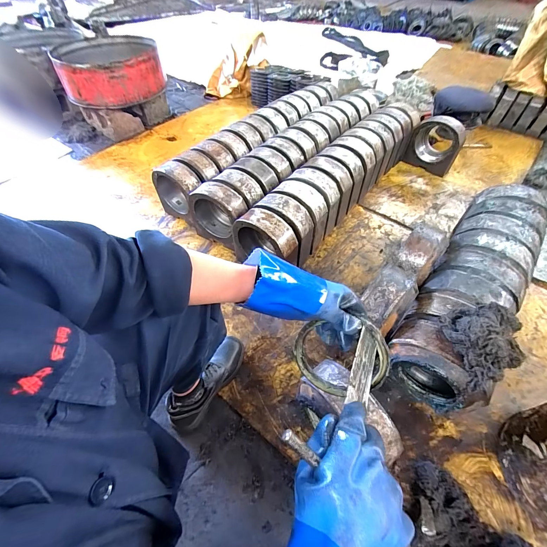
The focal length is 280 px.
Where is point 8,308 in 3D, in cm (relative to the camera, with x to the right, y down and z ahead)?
(-20.1, 2.7, 21.1)

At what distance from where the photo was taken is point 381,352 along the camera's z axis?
0.459 metres

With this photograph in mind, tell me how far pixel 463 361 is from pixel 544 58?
76.50 inches

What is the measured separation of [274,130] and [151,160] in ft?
2.298

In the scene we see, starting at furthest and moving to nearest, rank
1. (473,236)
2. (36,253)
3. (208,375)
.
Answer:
(473,236) → (208,375) → (36,253)

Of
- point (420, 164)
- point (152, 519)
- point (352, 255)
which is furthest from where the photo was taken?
point (420, 164)

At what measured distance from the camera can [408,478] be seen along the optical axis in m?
0.666

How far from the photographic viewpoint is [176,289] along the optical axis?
0.368 meters

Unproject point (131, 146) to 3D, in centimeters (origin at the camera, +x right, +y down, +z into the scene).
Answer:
(-82.7, -73.9, 161.3)

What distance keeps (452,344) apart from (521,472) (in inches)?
12.82

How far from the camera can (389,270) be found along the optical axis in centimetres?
74.8

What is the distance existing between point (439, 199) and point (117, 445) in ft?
4.860

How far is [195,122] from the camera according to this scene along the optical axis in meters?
1.753

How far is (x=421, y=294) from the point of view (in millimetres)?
759

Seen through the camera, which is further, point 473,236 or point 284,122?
point 284,122

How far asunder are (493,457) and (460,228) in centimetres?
65.9

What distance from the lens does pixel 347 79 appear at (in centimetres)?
192.1

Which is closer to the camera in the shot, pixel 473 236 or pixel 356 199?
pixel 473 236

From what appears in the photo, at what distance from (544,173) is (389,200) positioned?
2.424ft

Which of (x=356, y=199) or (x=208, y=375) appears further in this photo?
(x=356, y=199)

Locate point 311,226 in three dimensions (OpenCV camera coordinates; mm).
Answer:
(135, -164, 967)

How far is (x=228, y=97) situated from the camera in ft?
6.642

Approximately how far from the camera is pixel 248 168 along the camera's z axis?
107.5 centimetres
